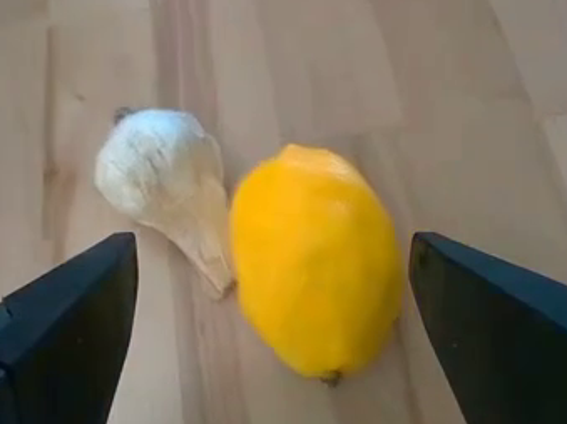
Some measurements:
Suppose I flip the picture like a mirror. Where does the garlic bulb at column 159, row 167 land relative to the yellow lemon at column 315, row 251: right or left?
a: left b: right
b

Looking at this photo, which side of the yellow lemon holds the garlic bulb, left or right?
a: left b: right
a

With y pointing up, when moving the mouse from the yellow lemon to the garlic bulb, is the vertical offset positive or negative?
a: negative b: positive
b

